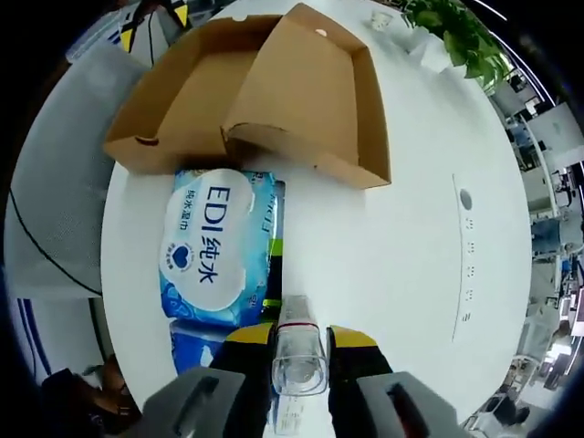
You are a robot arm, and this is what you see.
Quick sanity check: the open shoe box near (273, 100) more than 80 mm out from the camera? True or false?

True

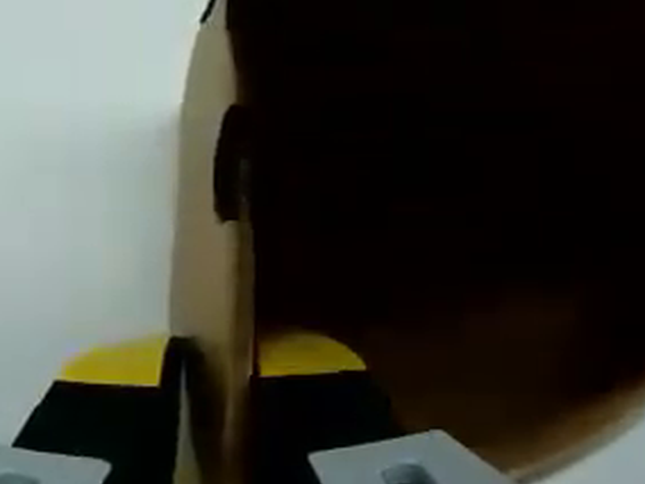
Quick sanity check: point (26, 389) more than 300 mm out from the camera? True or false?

False

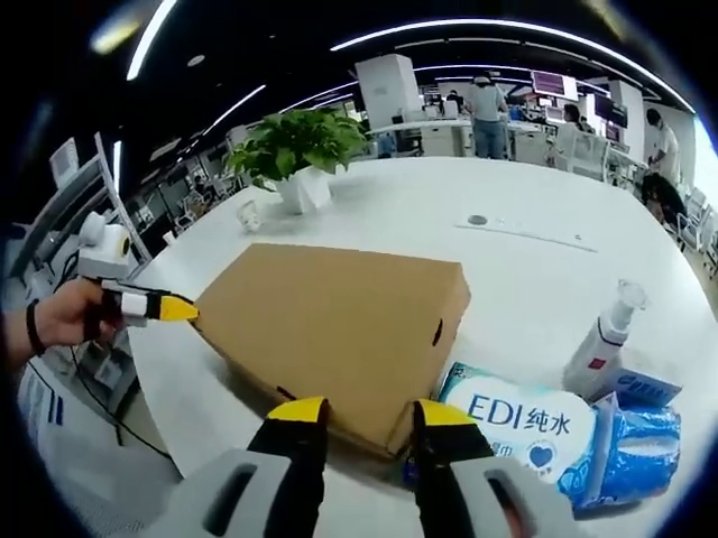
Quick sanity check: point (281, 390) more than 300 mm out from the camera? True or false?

False

